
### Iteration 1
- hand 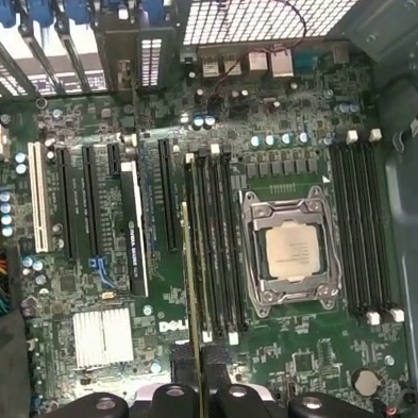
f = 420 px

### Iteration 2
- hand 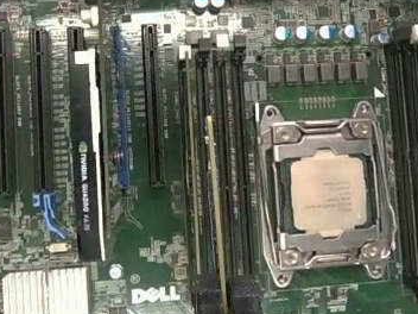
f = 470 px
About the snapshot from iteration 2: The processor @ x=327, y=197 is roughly 4.4 cm across.
